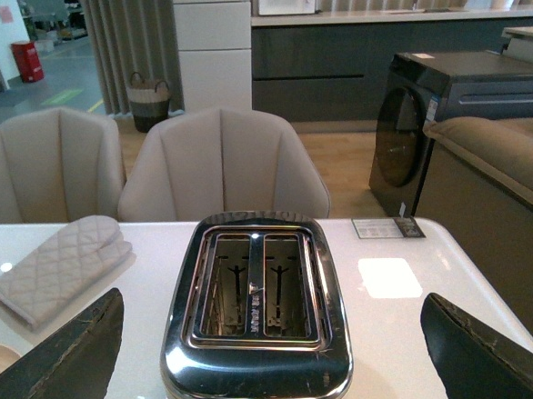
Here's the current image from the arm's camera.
Question: What depth would a depth sensor at the camera report for the toaster at pixel (x=256, y=358)? (in inches)
Answer: 10.6

Question: Is the toaster at pixel (x=256, y=358) higher or lower than the gripper's aim point in the wrist camera, and by what distance? (in inches) Use signs: + is up.
Answer: -6.0

